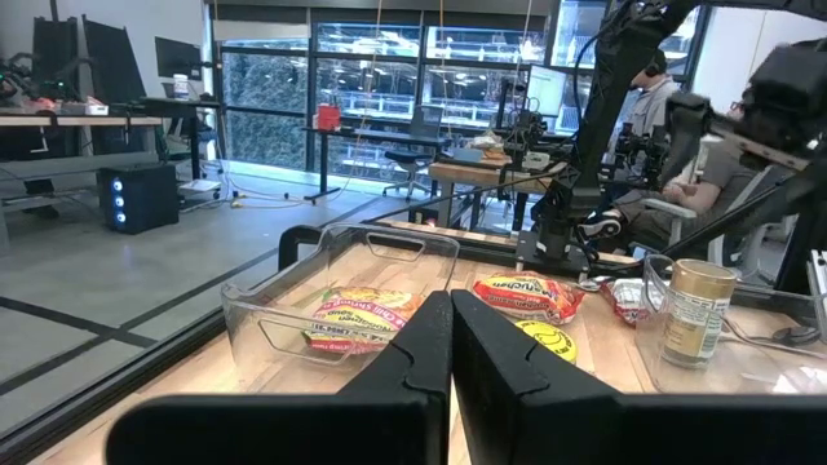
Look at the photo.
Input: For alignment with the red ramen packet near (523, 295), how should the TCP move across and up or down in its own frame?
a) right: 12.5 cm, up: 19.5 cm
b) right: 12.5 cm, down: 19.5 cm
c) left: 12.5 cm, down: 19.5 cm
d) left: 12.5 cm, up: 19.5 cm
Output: b
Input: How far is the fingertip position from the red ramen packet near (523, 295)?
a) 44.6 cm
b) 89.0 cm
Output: a
